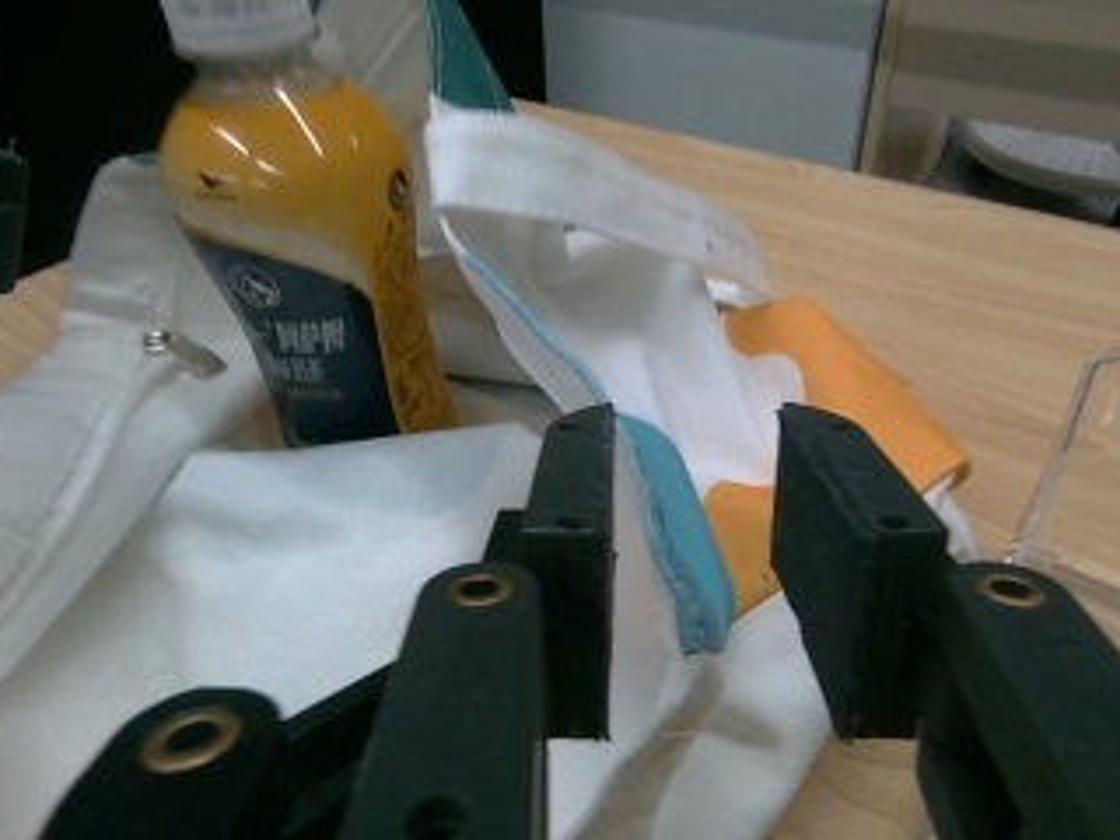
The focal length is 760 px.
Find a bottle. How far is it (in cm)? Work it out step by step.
Location: (302, 225)
Opposite edges: (188, 237), (412, 193)
Apparent span = sqrt((412 - 188)^2 + (237 - 193)^2) = 228 px
Physical span ≈ 5.4 cm
Depth = focal length * physical span / apparent span = 760 * 5.4 / 228 = 18.0 cm
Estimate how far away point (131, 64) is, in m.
0.837
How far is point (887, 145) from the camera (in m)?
1.425
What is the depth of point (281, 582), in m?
0.197
